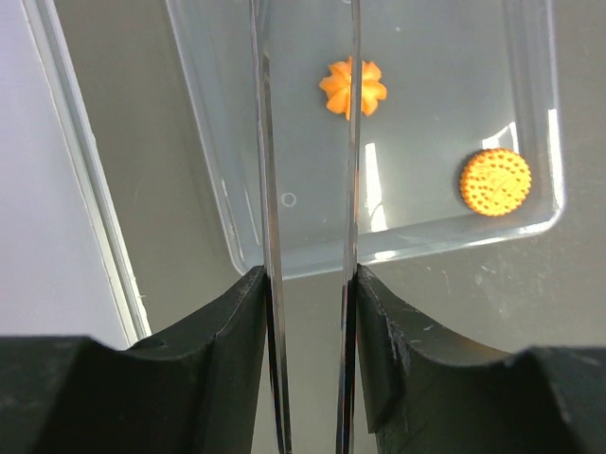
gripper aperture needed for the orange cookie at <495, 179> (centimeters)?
approx. 4.8 cm
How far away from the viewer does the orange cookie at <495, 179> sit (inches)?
approx. 10.2 in
